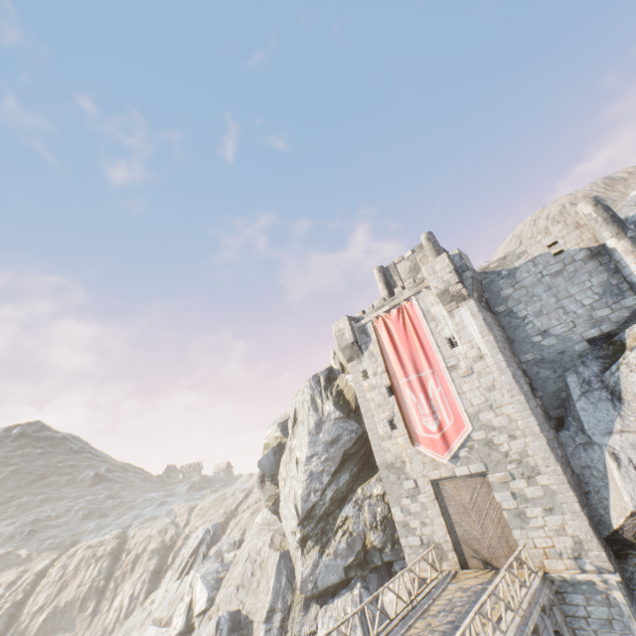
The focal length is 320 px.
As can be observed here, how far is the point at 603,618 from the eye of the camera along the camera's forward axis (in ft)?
38.5

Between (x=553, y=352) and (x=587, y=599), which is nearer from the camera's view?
(x=587, y=599)

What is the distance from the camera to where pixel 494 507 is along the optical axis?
1480cm

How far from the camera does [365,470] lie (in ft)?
71.3

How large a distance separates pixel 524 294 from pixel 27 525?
8687 cm

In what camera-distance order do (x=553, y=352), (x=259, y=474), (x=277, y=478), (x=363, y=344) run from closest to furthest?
(x=553, y=352) → (x=363, y=344) → (x=277, y=478) → (x=259, y=474)

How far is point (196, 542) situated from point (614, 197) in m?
93.7

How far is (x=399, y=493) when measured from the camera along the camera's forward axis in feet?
58.7

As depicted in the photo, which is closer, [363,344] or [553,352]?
[553,352]

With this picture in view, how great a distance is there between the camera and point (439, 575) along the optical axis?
15664 mm

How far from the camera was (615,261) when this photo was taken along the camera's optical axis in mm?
14938

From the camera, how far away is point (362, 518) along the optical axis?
20.2 m

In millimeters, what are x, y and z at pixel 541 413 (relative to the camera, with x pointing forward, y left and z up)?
(15172, -10644, -4575)

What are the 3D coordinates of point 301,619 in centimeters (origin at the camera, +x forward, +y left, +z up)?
(2083, 107, -1975)

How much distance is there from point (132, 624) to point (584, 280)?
166 feet

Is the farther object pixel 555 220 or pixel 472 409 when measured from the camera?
pixel 555 220

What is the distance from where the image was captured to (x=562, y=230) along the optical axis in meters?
16.8

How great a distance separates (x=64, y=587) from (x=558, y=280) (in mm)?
63679

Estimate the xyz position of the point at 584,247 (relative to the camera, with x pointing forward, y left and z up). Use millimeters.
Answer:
(16031, -13451, 3532)

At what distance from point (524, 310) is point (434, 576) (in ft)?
46.0

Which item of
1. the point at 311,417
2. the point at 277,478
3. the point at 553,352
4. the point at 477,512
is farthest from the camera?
the point at 277,478

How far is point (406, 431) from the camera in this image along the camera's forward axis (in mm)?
17766

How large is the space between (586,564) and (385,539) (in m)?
10.3
